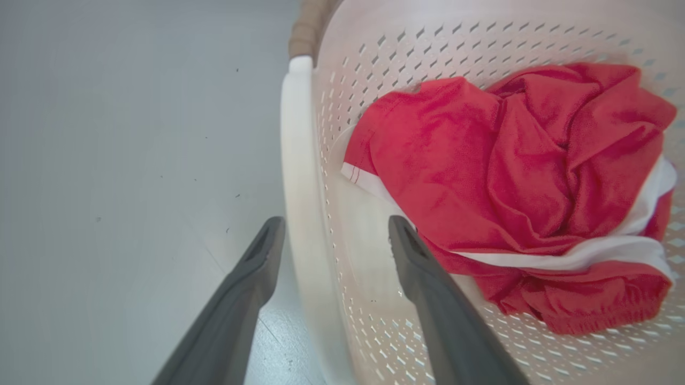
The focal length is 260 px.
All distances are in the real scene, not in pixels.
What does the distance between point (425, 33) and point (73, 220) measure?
12.04 inches

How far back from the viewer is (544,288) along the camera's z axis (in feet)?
0.584

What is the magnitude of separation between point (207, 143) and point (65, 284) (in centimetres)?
16.4

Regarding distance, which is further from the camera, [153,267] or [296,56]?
[153,267]

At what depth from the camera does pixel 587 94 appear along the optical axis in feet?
0.587

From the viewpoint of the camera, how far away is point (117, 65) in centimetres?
22.2

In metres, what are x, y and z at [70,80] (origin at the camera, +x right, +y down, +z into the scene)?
(-0.237, -0.092, 0.217)

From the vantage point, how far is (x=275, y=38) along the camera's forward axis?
0.238 metres

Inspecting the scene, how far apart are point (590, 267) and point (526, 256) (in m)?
0.037

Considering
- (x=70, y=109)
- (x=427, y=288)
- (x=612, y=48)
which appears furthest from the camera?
(x=70, y=109)

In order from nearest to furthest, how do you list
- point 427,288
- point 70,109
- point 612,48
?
point 427,288
point 612,48
point 70,109

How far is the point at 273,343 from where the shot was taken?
0.694ft

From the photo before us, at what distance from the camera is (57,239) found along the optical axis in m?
0.207

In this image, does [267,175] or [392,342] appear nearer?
[392,342]

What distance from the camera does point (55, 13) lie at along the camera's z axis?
218 mm

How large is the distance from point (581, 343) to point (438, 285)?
0.180 meters

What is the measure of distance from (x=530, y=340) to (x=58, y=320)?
36.2 centimetres

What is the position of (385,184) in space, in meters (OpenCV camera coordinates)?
(0.038, 0.000, 0.225)

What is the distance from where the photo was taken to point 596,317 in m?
0.158

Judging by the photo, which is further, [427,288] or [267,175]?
[267,175]

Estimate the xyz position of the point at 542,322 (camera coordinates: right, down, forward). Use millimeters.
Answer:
(147, 101, 183)

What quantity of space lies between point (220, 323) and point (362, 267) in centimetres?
16.8

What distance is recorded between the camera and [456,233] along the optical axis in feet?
0.664
